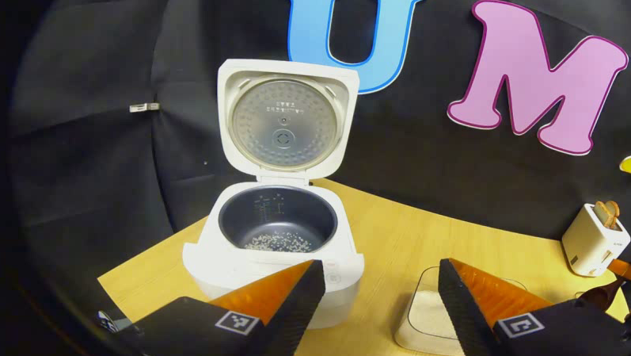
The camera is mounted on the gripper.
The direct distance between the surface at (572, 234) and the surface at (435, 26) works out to 72.4 cm.
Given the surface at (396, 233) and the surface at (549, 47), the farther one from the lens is the surface at (396, 233).
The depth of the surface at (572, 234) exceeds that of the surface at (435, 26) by 6.6 cm.
